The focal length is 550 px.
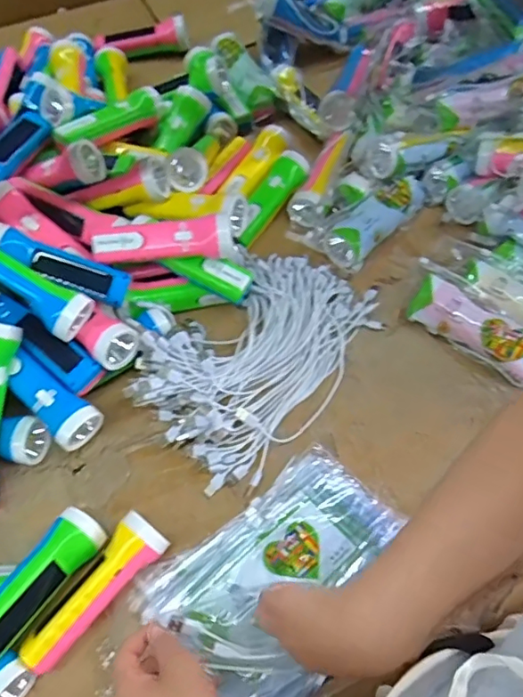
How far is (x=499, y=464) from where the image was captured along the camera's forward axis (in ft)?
1.215

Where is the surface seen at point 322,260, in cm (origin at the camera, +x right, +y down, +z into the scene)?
(8.2, -11.9, 74.6)

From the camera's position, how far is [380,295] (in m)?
0.707

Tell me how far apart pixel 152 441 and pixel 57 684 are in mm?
254

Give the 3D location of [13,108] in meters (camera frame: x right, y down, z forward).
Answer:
(-0.366, -0.354, 0.808)

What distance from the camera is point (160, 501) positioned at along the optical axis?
1.938 feet

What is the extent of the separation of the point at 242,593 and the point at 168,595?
0.075 m

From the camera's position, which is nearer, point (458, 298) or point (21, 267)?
point (21, 267)

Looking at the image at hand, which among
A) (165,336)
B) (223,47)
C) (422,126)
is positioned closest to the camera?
(165,336)

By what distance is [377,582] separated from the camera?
1.314 ft

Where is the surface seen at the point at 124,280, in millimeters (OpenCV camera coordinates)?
(-161, -79, 640)

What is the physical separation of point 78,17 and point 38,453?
905 millimetres

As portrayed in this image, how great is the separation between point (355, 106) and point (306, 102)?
0.117m

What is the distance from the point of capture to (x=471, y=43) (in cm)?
79.8

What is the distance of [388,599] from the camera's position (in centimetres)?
39.4

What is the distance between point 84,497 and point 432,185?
619 millimetres

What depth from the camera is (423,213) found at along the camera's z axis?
2.642 feet

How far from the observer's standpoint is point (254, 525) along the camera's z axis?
565mm

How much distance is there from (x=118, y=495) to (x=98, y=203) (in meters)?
0.364

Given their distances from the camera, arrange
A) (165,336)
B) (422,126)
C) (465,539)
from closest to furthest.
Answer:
(465,539)
(165,336)
(422,126)

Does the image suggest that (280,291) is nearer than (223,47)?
Yes

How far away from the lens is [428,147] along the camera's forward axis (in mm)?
743

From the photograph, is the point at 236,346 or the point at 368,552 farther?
the point at 236,346
